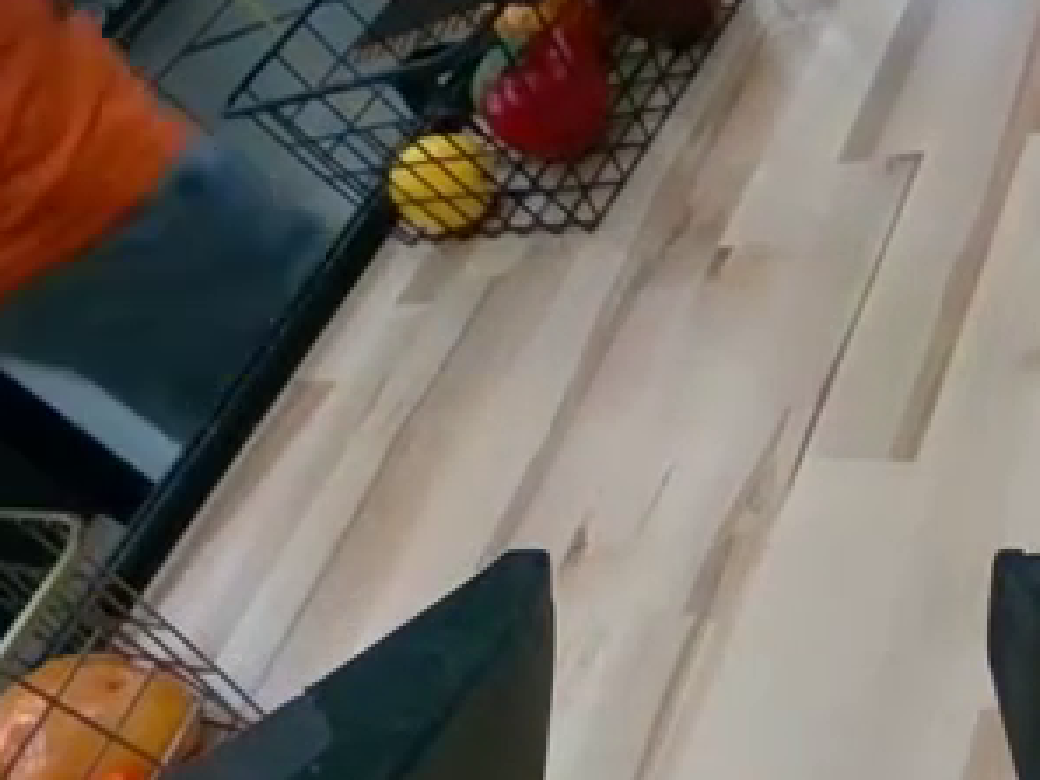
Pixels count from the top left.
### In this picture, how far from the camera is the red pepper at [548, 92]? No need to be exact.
23 in

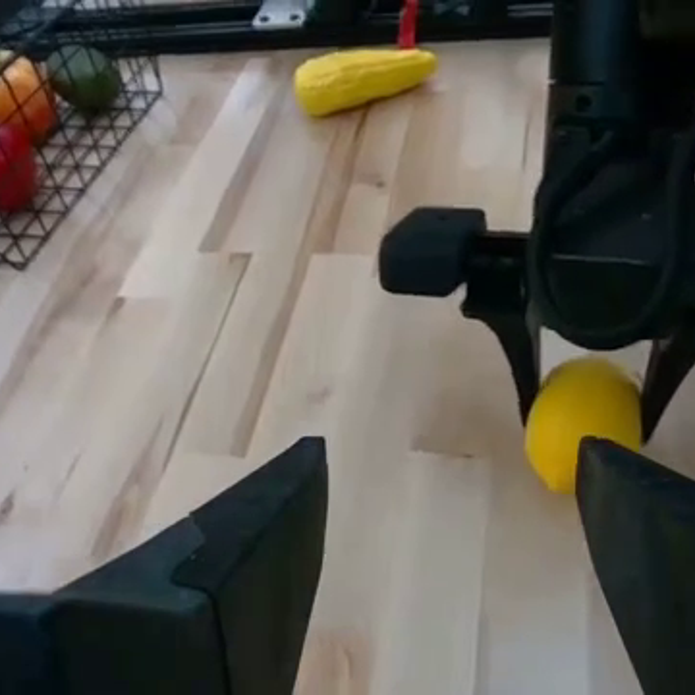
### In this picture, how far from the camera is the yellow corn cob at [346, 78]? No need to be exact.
20 in

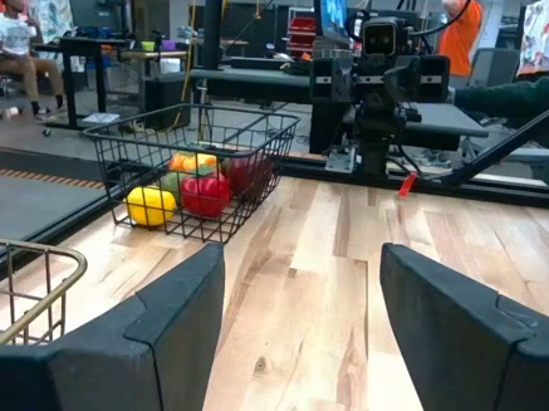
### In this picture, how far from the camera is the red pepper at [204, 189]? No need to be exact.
21 in

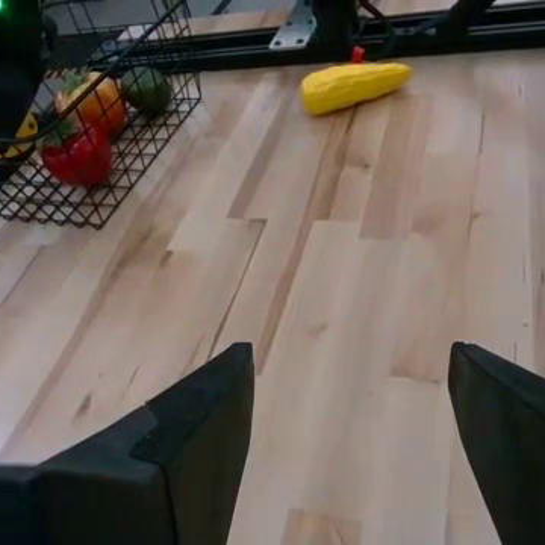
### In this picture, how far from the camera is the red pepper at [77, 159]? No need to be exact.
20 in

